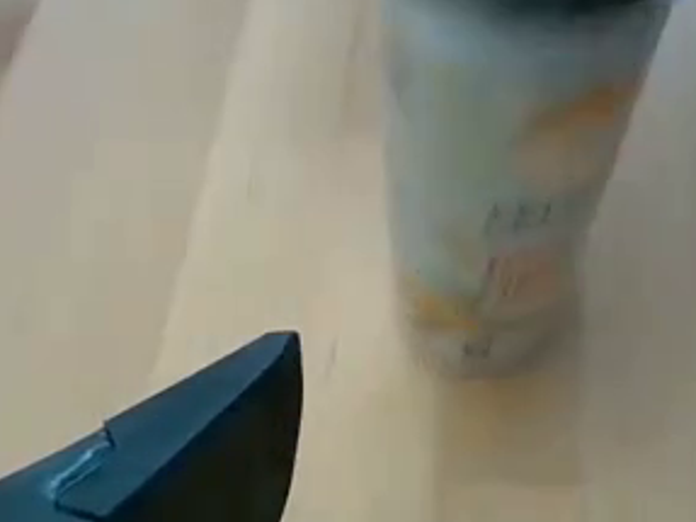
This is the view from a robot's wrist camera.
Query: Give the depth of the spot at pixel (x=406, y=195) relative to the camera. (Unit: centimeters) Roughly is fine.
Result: 20 cm
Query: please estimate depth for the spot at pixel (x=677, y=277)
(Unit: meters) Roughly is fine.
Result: 0.27 m
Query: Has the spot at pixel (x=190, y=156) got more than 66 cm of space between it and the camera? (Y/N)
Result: N
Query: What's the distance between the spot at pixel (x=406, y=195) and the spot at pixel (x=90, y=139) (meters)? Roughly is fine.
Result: 0.16 m
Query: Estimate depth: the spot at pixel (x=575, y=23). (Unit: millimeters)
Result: 141 mm
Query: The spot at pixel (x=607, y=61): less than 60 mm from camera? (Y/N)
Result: N
